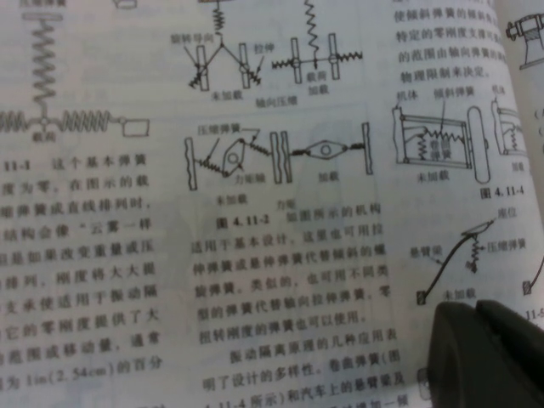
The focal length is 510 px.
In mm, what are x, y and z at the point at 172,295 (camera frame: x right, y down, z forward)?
(-22, 19, 117)

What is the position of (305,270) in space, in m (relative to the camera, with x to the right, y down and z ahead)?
(0.009, 0.014, 0.122)

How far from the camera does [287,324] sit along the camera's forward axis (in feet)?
0.39

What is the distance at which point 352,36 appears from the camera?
13.3 cm

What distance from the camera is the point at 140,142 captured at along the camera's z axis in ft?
0.40

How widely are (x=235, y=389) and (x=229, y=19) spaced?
0.295 ft

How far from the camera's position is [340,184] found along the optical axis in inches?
4.98

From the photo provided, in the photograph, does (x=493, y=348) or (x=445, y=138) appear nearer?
(x=493, y=348)

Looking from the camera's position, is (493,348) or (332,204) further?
(332,204)

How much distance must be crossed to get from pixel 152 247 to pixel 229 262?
0.02m

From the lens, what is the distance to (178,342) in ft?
0.38

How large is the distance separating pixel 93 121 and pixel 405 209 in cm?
7.8

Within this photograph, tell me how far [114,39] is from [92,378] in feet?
0.26

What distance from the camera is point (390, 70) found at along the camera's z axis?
0.13 metres

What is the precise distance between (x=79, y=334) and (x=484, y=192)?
0.338 feet

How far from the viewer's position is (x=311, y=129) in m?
0.13

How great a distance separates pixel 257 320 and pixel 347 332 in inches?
0.84

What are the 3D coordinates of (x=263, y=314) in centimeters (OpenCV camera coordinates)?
(-0.1, 2.4, 11.9)

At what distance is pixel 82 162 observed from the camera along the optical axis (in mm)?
120

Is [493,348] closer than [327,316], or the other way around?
[493,348]

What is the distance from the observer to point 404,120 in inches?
5.17
